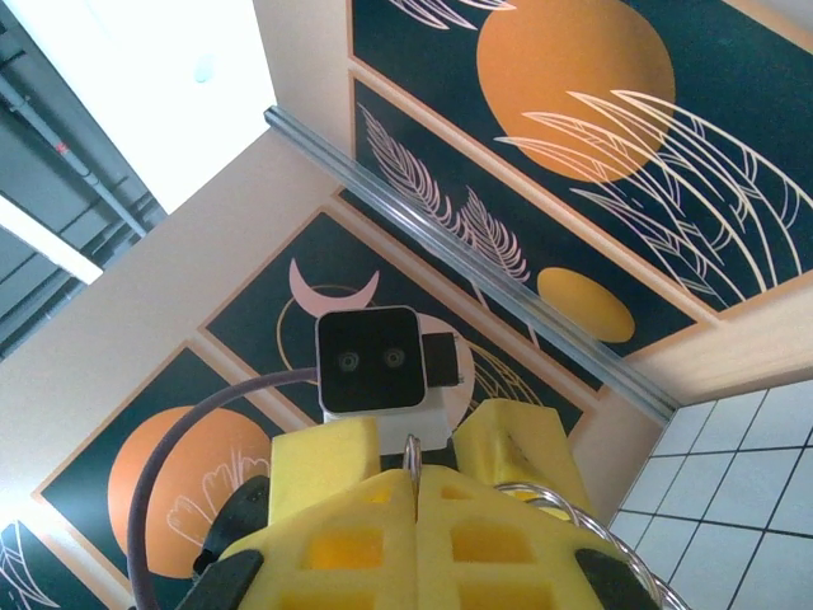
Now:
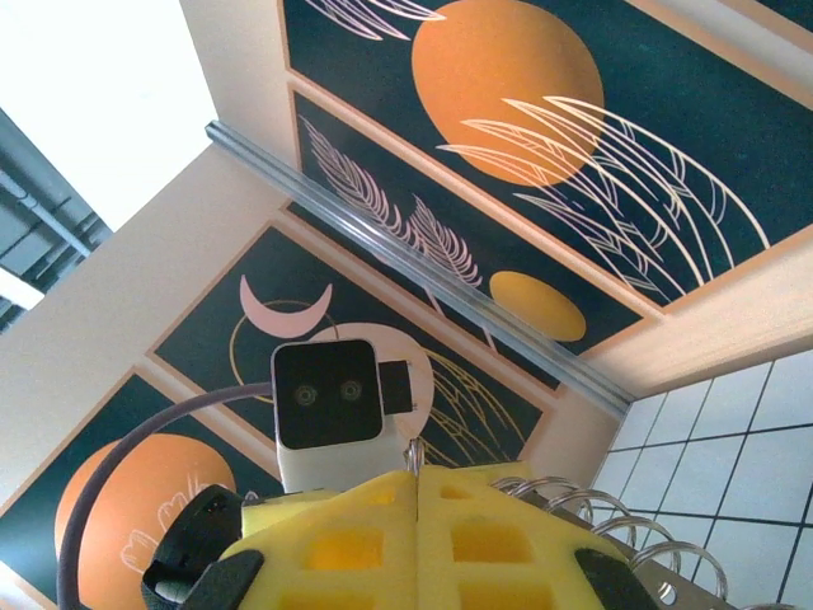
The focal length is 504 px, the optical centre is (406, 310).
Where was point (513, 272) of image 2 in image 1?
[563, 269]
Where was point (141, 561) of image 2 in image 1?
[185, 525]
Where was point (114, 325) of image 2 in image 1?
[170, 300]
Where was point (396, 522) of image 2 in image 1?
on the gripper
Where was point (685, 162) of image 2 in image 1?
[757, 162]
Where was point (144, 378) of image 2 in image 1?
[195, 351]
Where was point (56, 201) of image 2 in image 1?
[114, 180]
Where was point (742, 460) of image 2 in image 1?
[797, 474]
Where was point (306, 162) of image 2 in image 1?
[361, 149]
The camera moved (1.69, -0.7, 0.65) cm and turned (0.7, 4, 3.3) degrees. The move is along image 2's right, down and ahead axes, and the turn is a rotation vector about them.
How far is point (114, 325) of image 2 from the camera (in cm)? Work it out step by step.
Match in image 1: (170, 300)
Lens distortion: small
With the camera's turn undone = (170, 300) rotated by (-0.7, -4, -3.3) degrees = (126, 321)
Shift in x = 126 - 114 = 12 px
Pixels from centre = 126 - 406 = -280 px
Depth = (focal length * move right - pixels from centre * move ahead) / shift = (504 * 1.69 - (-280) * 0.65) / 12 = (851.76 - (-182)) / 12 = 1033.76 / 12 = 86.1 cm
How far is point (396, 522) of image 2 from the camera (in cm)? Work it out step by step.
Match in image 1: it moves with the camera, so can't triangulate
Depth by eye ~ 7.0 cm
